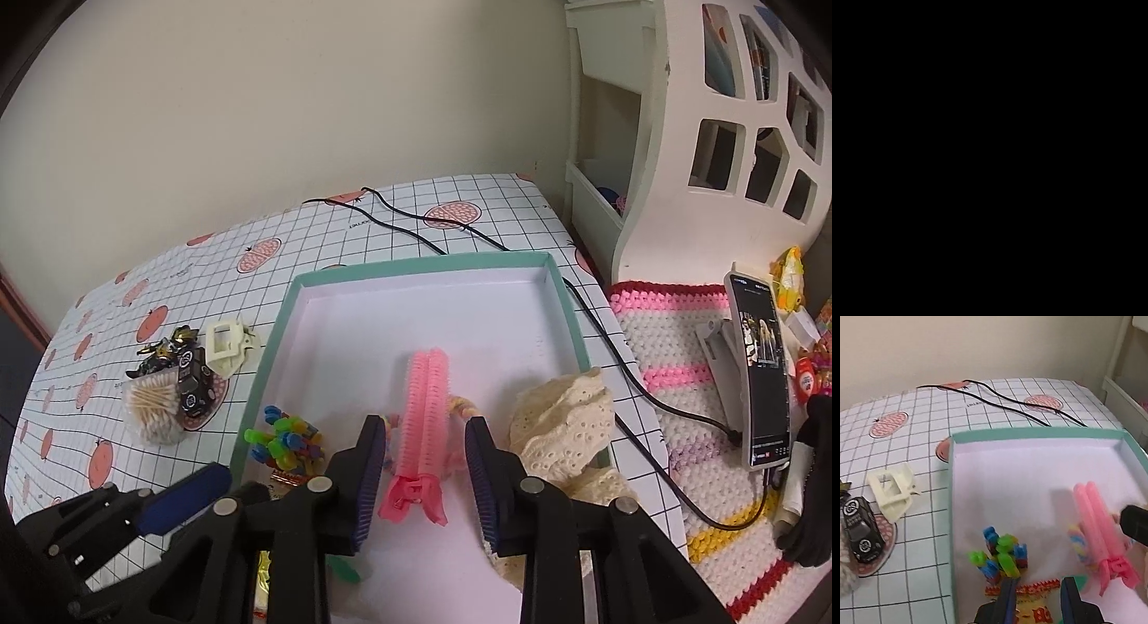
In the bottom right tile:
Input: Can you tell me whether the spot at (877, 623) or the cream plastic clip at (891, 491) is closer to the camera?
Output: spot at (877, 623)
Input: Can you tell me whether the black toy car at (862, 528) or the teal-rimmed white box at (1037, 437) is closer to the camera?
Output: black toy car
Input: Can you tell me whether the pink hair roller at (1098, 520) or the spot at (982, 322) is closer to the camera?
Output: pink hair roller at (1098, 520)
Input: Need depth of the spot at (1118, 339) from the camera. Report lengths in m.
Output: 0.444
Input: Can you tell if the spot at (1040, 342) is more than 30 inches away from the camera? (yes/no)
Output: no
